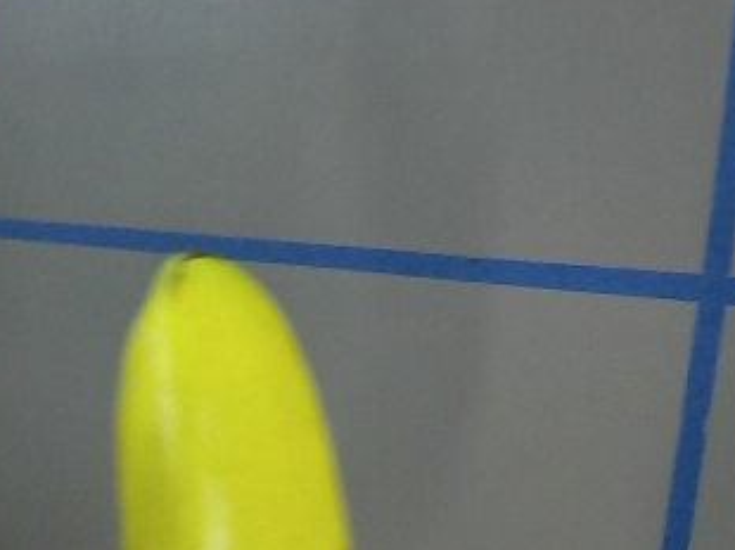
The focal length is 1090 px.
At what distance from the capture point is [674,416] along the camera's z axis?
38.2 cm

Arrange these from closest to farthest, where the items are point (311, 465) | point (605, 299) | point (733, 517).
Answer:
point (311, 465) < point (733, 517) < point (605, 299)

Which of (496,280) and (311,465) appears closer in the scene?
(311,465)

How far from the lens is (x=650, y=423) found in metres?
0.386

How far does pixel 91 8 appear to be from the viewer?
55.1 centimetres

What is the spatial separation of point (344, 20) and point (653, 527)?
9.65 inches

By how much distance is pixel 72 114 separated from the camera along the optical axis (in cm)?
55.0

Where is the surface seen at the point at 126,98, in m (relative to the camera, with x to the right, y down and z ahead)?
(-0.113, -0.082, 0.533)

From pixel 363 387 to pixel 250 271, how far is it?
0.078 meters

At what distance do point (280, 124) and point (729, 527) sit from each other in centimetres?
25.2

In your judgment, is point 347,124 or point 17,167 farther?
point 17,167

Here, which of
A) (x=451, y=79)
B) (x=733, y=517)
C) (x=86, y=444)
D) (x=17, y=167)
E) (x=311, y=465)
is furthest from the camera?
(x=17, y=167)

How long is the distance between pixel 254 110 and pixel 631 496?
0.773 feet

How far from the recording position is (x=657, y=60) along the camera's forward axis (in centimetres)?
40.3

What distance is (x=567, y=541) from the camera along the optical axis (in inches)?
15.61

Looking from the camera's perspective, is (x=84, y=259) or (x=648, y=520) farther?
(x=84, y=259)

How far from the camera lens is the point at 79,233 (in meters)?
0.540

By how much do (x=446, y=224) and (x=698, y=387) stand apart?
0.120 metres

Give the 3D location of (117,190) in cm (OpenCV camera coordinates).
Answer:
(-11.7, -3.9, 53.0)

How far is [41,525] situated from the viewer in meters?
0.531

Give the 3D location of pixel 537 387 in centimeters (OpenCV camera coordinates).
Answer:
(6.4, 4.3, 41.1)

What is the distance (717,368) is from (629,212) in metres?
0.066

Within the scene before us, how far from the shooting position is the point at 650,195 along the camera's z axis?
39.7 cm
